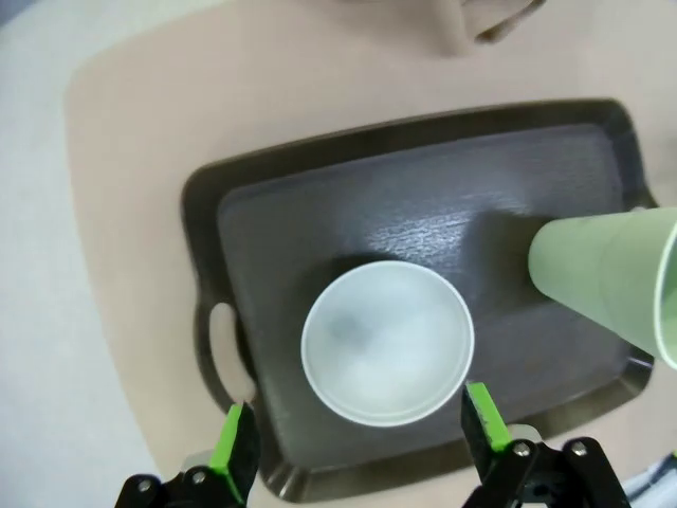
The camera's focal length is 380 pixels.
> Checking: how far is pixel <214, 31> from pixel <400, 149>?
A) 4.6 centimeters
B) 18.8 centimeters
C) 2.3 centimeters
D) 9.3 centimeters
B
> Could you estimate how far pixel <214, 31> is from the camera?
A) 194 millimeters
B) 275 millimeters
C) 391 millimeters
B
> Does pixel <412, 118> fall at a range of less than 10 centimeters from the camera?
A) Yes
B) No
B
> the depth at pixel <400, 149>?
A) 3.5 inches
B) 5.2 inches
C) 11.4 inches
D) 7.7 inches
C
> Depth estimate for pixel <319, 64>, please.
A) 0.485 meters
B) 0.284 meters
B
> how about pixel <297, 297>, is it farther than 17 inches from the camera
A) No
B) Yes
A
